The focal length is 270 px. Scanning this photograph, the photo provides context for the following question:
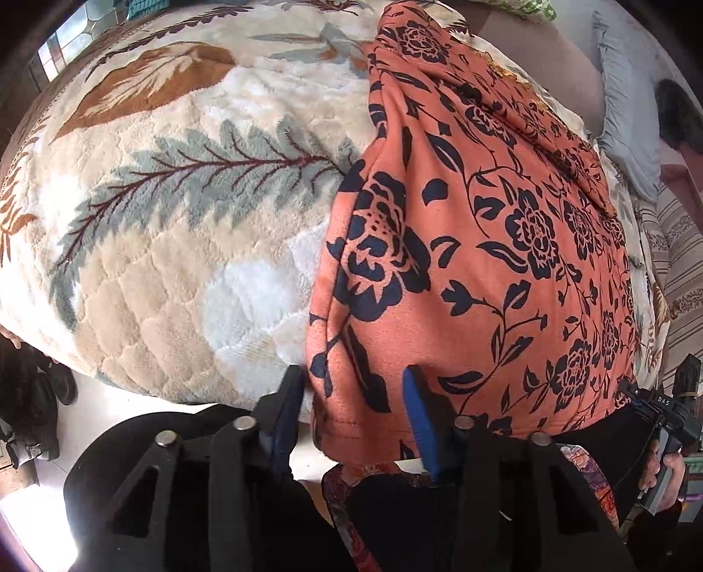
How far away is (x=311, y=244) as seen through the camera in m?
0.125

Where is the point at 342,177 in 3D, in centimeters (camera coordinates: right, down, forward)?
(-0.4, -6.7, 13.3)

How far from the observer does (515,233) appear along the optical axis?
159 millimetres

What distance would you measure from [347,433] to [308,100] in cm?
19.7

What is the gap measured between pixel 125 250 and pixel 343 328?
121 mm

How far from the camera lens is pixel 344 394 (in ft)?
0.369

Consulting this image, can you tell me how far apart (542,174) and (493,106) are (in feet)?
0.284

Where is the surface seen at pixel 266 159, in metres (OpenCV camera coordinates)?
(-0.045, -0.077, 0.125)

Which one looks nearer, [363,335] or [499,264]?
[363,335]

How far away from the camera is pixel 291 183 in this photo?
127 mm

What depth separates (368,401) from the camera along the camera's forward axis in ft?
0.394

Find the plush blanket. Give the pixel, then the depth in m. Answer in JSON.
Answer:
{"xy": [185, 211], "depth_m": 0.111}

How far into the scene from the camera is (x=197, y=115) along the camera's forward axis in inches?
4.60

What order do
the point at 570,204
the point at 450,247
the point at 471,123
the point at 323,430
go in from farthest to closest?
the point at 570,204, the point at 471,123, the point at 450,247, the point at 323,430

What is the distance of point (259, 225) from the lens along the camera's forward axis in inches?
4.76

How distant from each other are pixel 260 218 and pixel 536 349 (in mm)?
195

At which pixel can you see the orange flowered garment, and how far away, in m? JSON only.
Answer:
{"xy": [475, 247], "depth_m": 0.145}

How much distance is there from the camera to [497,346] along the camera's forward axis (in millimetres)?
143

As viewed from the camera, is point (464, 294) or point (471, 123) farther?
point (471, 123)
